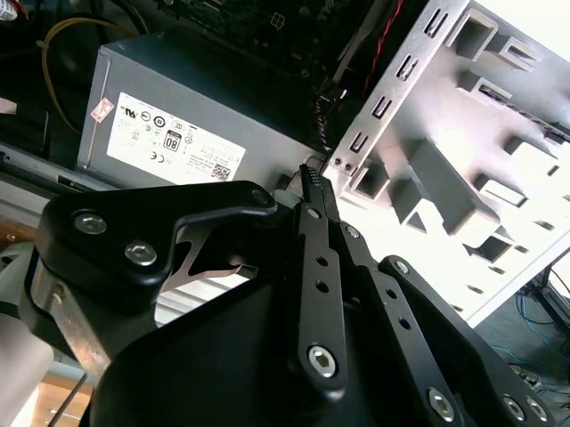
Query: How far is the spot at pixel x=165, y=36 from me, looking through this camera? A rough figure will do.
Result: 26 centimetres
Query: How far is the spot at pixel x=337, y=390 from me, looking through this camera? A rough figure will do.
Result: 6 centimetres
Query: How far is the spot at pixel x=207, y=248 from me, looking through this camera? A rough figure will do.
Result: 11 centimetres
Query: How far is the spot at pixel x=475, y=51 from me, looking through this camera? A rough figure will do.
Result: 28 centimetres
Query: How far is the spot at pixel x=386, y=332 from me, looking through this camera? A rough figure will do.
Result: 8 centimetres
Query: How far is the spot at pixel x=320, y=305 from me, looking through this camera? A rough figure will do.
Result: 8 centimetres
